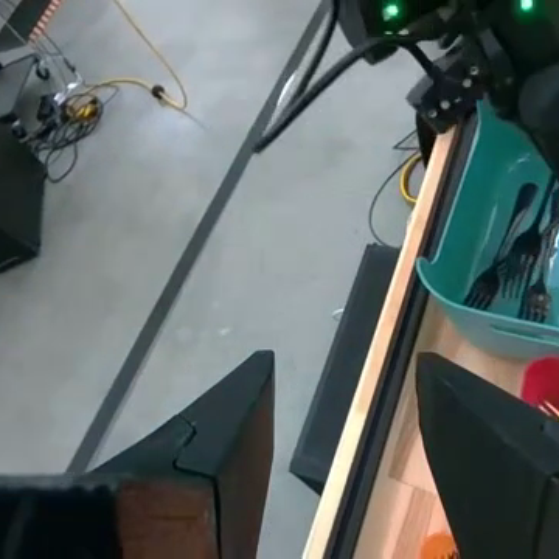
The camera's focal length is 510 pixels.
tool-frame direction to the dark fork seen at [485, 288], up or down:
down
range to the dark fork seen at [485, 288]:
490 millimeters
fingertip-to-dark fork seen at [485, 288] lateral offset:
right 168 millimeters
